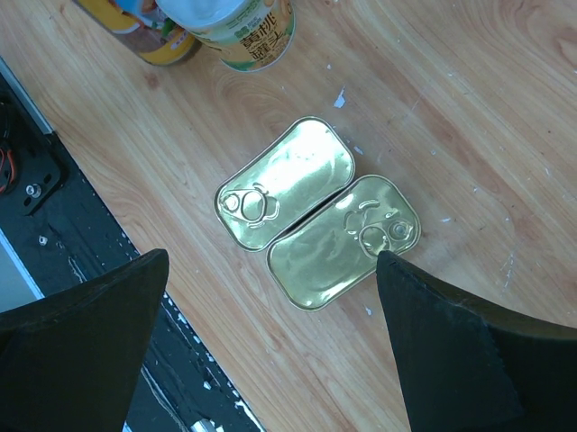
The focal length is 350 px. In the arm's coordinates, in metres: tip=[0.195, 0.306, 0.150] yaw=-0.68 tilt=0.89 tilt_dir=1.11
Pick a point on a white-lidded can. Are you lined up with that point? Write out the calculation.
White-lidded can: pixel (251, 31)
Going straight down, the gripper lands at: (310, 242)
Offset right in the image: about -0.040 m
Offset up in the image: about 0.144 m
Image right, in the arm's axes = (cos(yaw), sin(yaw)) = (cos(-0.68), sin(-0.68)) = (0.778, -0.629)
Image up, in the arm's axes = (-sin(yaw), cos(yaw)) = (0.629, 0.778)
Move = offset right * image right + offset up * image up = -0.040 * (0.778, -0.629) + 0.144 * (0.629, 0.778) = (0.059, 0.137) m
Target = tip + move = (0.195, 0.306) + (0.059, 0.137) = (0.254, 0.443) m
Distance to move = sqrt(0.059^2 + 0.137^2) = 0.149 m
Lined up (within 0.02 m)? 0.149 >= 0.02, so no
